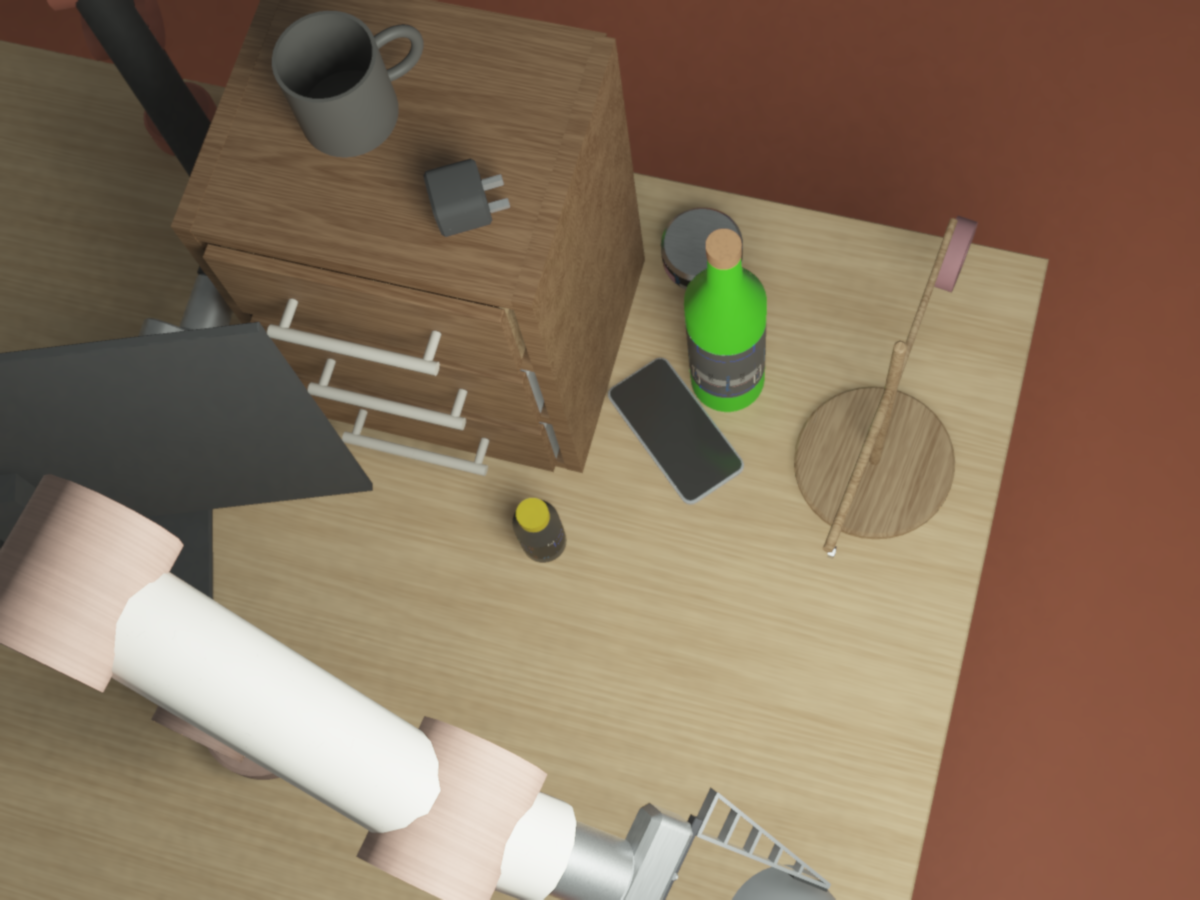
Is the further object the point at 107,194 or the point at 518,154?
the point at 107,194

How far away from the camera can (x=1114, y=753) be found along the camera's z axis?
2286 millimetres

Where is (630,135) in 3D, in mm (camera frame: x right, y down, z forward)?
(51, -527, 2686)

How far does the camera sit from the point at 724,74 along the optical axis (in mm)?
2709

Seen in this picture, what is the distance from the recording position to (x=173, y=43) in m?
2.826

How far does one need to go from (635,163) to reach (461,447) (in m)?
1.179

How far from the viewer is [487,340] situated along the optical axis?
1.298 meters

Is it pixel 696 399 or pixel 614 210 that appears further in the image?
pixel 696 399

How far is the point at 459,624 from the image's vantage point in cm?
157.6

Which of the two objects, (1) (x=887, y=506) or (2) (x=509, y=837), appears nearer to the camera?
(2) (x=509, y=837)

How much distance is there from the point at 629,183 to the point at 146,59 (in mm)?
469

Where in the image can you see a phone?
(675, 431)

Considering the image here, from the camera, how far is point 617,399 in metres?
1.631

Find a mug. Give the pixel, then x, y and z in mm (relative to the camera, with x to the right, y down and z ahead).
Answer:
(333, 69), at (-218, -311, 1309)

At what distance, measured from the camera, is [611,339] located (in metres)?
1.603

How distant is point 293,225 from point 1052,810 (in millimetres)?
1496

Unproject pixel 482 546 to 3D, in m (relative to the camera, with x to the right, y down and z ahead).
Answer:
(-0.117, 0.096, 1.601)

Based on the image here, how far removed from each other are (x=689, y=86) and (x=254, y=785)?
1572mm

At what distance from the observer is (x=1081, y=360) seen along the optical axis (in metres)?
2.486
